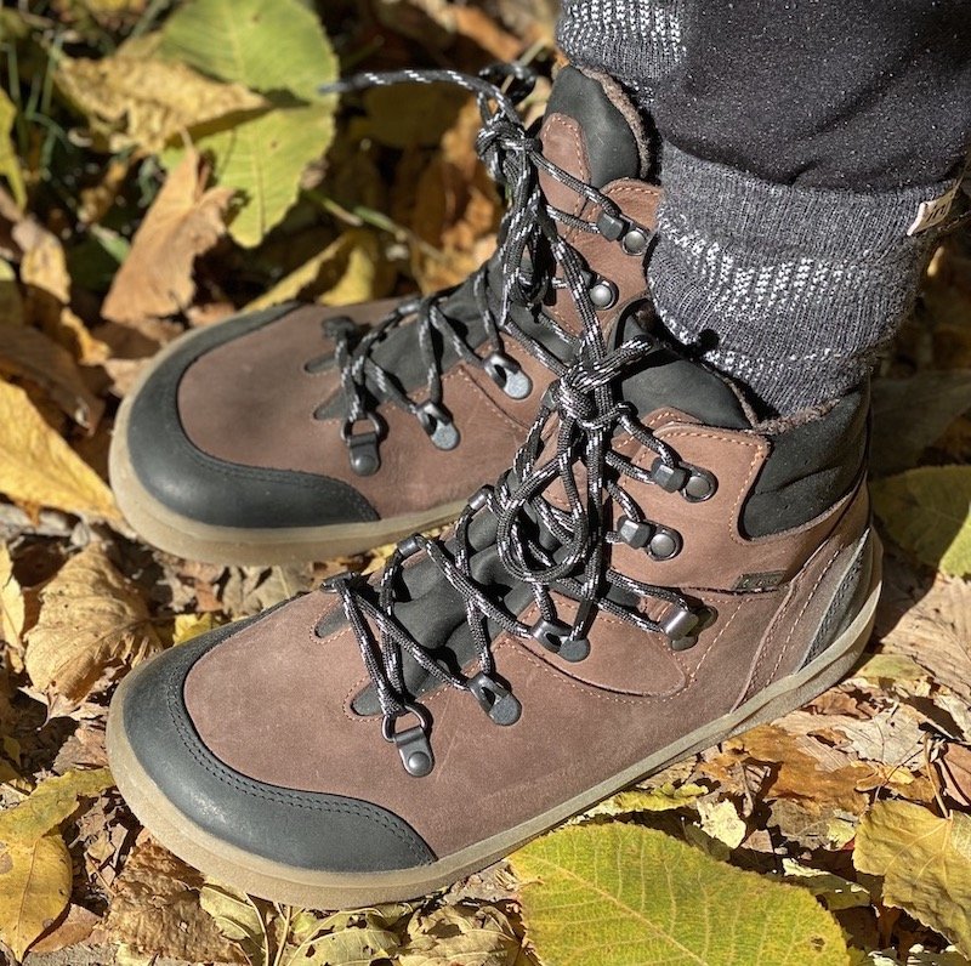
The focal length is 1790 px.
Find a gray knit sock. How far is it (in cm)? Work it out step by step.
Pixel: (784, 276)
Edge pixels: (658, 244), (910, 307)
Apparent size = sqrt((910 - 658)^2 + (307 - 244)^2) = 260 px
Actual size: about 8.9 cm
Distance = focal length * actual size / apparent size = 1790 * 8.9 / 260 = 61.3 cm
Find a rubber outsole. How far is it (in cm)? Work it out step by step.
Pixel: (483, 851)
Edge pixels: (180, 857), (853, 663)
Apparent size = sqrt((853 - 180)^2 + (857 - 663)^2) = 700 px
Actual size: about 25.1 cm
Distance = focal length * actual size / apparent size = 1790 * 25.1 / 700 = 64.2 cm
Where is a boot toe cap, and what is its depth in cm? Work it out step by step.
Pixel: (233, 795)
Edge pixels: (112, 710), (420, 865)
Apparent size = sqrt((420 - 112)^2 + (865 - 710)^2) = 345 px
Actual size: about 12.2 cm
Distance = focal length * actual size / apparent size = 1790 * 12.2 / 345 = 63.3 cm
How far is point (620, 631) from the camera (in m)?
0.634
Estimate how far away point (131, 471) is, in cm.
77.5
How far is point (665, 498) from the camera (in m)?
0.610
